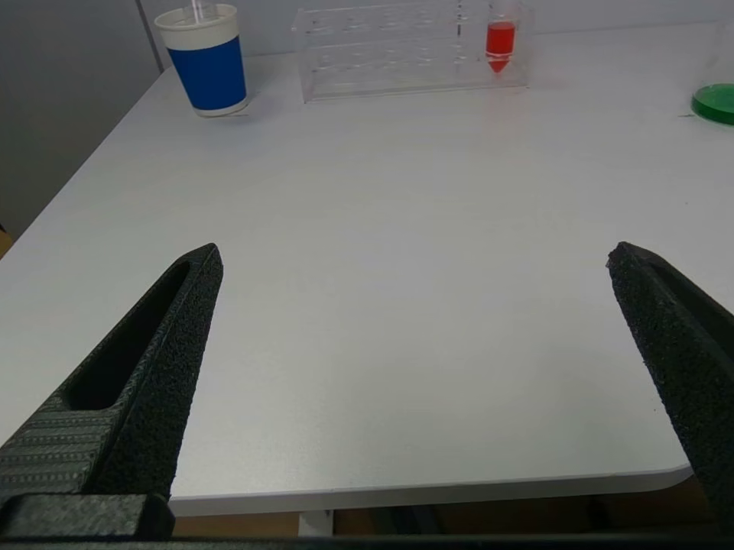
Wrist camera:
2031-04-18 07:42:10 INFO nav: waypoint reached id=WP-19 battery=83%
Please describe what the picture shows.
The picture shows two dark gripper fingers above a white table, with a cup, a clear rack and other items toward the back.
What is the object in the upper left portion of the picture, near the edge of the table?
It is a white paper cup with a blue band around it.
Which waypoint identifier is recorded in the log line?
The recorded waypoint identifier is WP-19.
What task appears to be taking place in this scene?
A gripper with open jaws appears to be positioned over a table, possibly in preparation for handling one of the items on it.
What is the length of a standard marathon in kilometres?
About 42.2 kilometres.
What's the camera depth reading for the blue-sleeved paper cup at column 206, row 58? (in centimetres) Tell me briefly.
Around 47.8 centimeters.
